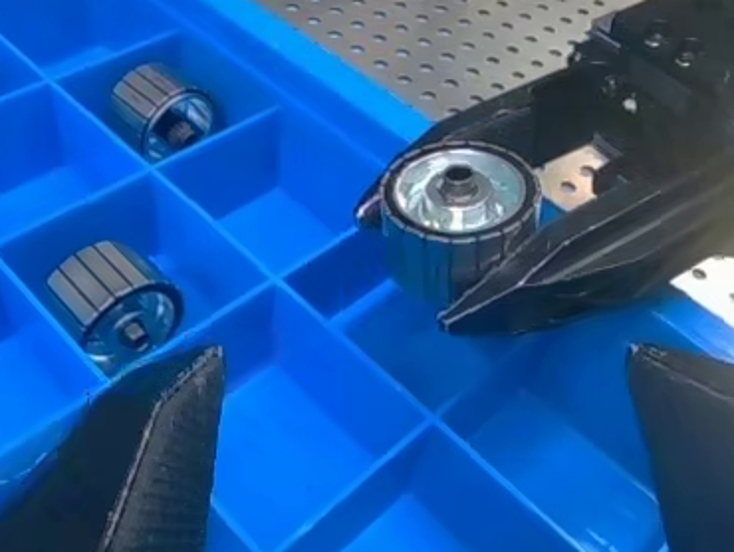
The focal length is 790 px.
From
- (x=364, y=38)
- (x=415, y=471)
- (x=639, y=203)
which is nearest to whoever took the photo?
(x=639, y=203)

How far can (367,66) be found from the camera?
365 mm

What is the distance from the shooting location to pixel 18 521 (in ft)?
0.22

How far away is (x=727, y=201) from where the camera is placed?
6.76 inches

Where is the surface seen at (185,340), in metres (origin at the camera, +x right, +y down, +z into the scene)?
(-0.046, 0.016, 0.196)

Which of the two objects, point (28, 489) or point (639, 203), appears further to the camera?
point (639, 203)

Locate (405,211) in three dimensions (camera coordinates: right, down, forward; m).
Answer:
(0.008, -0.014, 0.175)

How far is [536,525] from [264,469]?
73 mm

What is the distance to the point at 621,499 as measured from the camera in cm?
21.2

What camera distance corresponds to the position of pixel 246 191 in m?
0.27

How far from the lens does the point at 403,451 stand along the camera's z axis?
0.18 meters

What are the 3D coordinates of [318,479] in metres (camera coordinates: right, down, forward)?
(-0.013, 0.055, 0.207)

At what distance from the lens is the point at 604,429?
218 mm

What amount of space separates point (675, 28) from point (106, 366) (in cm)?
16.9

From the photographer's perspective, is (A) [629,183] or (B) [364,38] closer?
(A) [629,183]

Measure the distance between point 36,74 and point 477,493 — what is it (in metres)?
0.20

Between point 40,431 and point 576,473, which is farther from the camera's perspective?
point 576,473

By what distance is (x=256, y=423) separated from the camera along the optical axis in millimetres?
215

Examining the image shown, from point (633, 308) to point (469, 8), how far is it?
10.34 inches

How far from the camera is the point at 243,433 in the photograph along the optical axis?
213 millimetres

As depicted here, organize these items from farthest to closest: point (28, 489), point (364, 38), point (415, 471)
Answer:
1. point (364, 38)
2. point (415, 471)
3. point (28, 489)

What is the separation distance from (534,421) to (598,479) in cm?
2.3

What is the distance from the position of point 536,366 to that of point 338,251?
66mm
